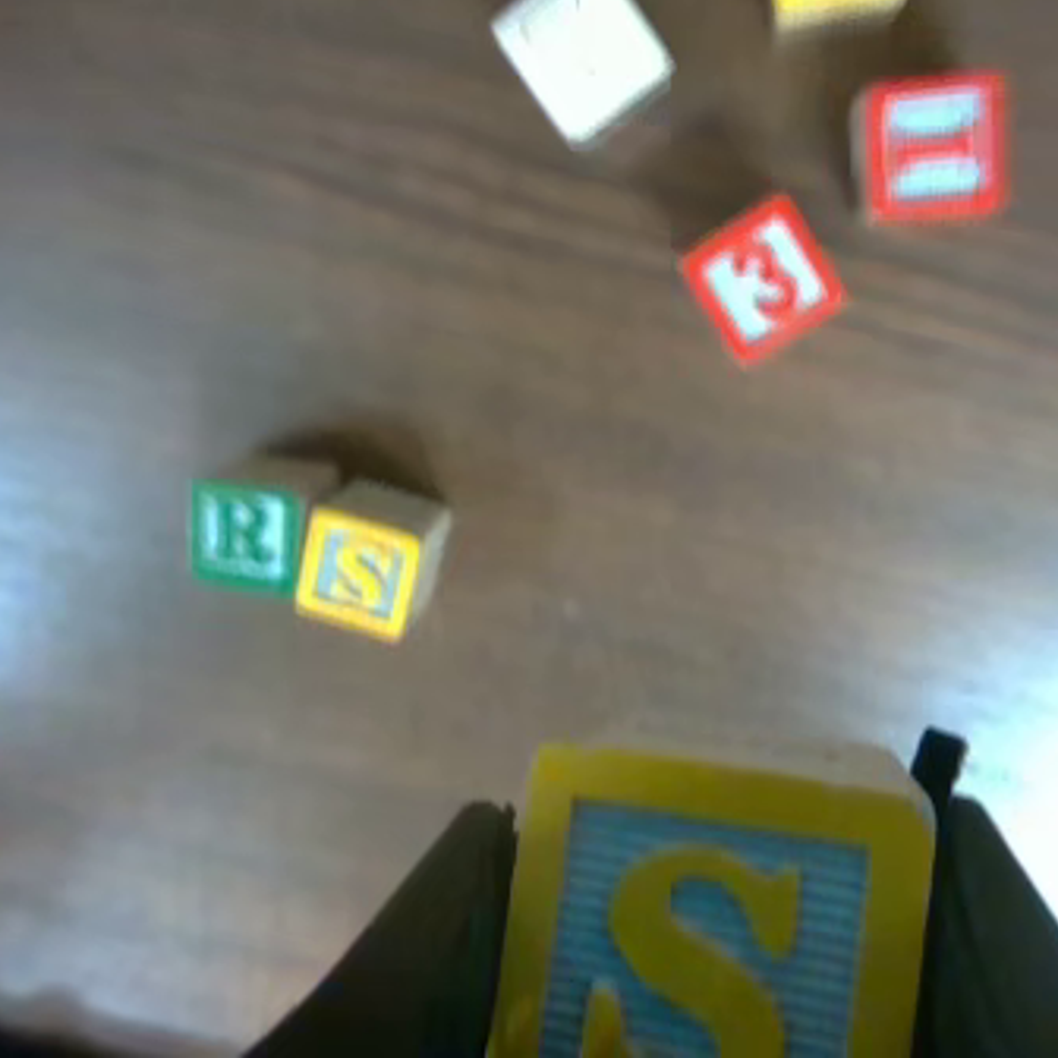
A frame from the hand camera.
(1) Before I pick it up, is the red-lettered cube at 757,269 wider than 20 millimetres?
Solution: yep
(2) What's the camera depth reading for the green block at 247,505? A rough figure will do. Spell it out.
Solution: two hundred seventy-six millimetres
